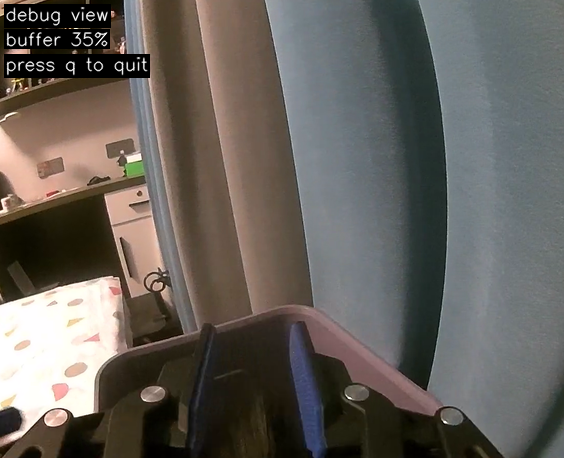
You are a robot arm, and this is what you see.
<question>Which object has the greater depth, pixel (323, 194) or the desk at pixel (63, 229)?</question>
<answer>the desk at pixel (63, 229)</answer>
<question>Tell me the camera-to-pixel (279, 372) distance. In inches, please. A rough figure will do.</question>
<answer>14 inches</answer>
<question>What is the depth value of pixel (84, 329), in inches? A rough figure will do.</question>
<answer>16 inches</answer>
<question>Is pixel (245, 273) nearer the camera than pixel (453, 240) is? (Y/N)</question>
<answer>N</answer>
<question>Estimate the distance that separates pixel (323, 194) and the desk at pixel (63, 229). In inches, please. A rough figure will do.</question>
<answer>63 inches</answer>
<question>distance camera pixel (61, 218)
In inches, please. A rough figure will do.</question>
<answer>53 inches</answer>
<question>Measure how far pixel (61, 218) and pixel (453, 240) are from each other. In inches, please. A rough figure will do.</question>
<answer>67 inches</answer>
